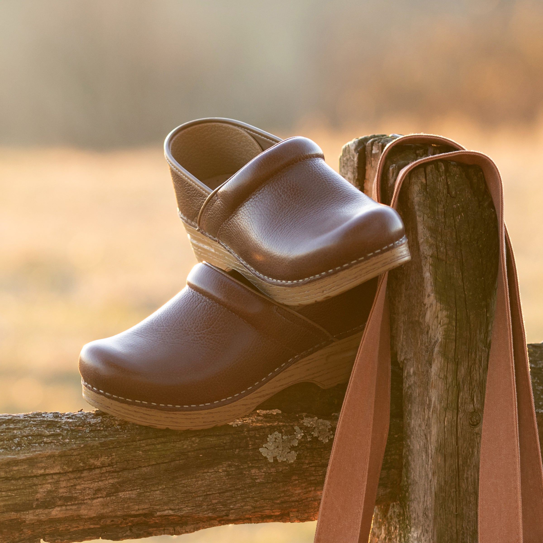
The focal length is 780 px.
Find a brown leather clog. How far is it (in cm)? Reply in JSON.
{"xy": [220, 352], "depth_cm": 62.5}
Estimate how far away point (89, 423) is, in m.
0.630
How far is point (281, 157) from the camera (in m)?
0.624
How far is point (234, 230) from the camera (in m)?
0.626
